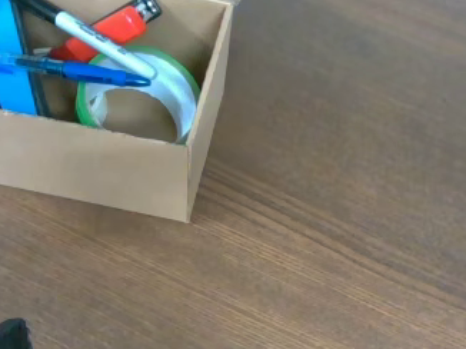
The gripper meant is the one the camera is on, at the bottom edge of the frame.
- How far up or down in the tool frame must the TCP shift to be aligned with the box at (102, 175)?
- Down by 2.3 inches
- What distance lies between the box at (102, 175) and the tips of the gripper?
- Approx. 9.6 inches
